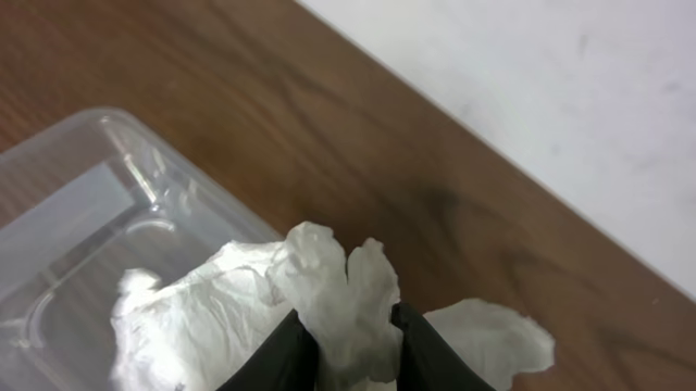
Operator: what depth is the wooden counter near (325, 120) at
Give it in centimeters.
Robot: about 34.1 cm
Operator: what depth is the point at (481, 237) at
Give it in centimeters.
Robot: about 32.6 cm
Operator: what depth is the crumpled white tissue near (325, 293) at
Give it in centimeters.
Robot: about 8.5 cm
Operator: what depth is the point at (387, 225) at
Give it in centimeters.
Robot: about 31.0 cm
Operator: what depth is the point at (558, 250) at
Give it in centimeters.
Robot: about 33.8 cm
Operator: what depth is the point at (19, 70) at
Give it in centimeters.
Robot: about 28.7 cm
